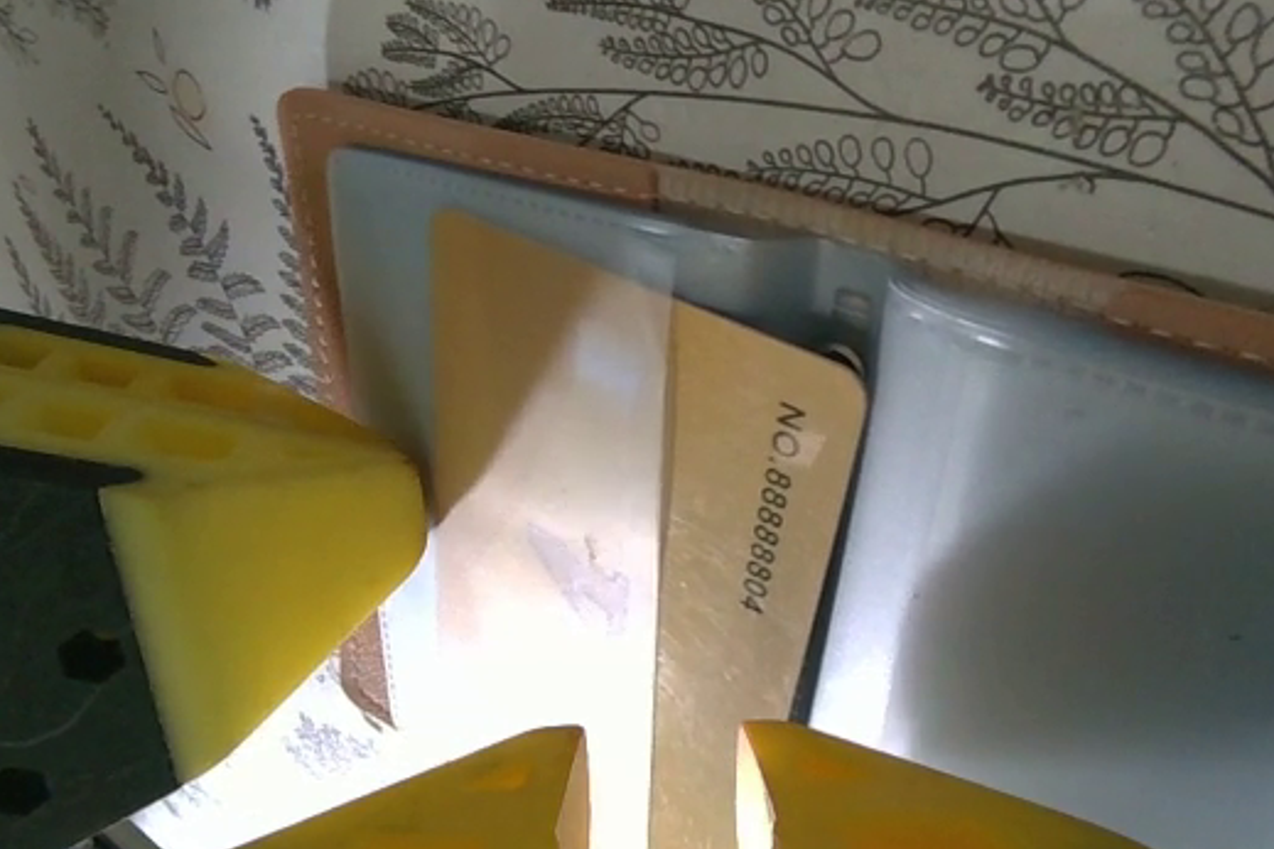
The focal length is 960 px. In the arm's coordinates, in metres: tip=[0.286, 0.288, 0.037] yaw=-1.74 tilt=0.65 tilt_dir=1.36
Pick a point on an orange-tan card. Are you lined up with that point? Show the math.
Orange-tan card: pixel (757, 528)
Going straight down, the gripper lands at: (757, 674)
Gap right in the image ~ 0.000 m
Gap up in the image ~ 0.018 m
Image right, in the arm's axes = (cos(yaw), sin(yaw)) = (cos(-1.74), sin(-1.74)) = (-0.168, -0.986)
Image up, in the arm's axes = (-sin(yaw), cos(yaw)) = (0.986, -0.168)
Move = gap right * image right + gap up * image up = 0.000 * (-0.168, -0.986) + 0.018 * (0.986, -0.168) = (0.018, -0.003) m
New position = tip + move = (0.286, 0.288) + (0.018, -0.003) = (0.304, 0.285) m
Length of the move = sqrt(0.018**2 + (-0.003)**2) = 0.018 m
Lined up (within 0.02 m)? 0.018 < 0.02, so yes
